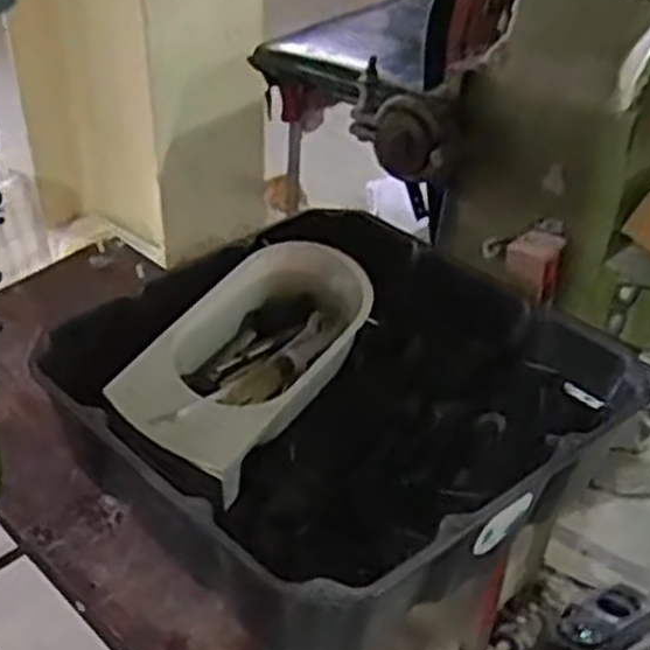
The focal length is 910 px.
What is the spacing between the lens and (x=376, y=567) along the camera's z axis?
0.744 metres

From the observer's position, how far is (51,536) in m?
0.844

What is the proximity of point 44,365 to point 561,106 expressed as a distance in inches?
22.55

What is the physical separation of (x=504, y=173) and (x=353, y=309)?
0.693 feet

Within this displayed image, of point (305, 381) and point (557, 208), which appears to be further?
point (557, 208)

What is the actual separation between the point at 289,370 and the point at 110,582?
0.268 meters

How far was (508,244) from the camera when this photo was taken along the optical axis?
1024mm

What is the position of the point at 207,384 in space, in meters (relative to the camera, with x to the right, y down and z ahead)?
(-0.115, 0.058, 0.878)

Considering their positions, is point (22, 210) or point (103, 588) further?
point (22, 210)

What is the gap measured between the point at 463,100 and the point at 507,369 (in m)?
0.288

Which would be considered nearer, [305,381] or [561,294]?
[305,381]

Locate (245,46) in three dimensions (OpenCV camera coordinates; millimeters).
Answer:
(-155, -521, 1797)

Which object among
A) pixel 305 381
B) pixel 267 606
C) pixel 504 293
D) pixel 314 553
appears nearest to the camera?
pixel 267 606

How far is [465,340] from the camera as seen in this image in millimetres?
937

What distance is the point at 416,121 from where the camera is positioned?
1.013m

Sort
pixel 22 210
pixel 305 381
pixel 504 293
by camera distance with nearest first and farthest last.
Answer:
pixel 305 381 → pixel 504 293 → pixel 22 210

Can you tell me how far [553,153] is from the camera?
98.5 cm

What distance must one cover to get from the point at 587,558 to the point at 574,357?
993mm

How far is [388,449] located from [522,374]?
0.155 metres

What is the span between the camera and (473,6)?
120.6 centimetres

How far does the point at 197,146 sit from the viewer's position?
6.310ft

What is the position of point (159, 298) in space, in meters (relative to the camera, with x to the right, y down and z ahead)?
(-0.172, -0.027, 0.945)

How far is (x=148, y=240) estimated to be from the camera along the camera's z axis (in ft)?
7.155
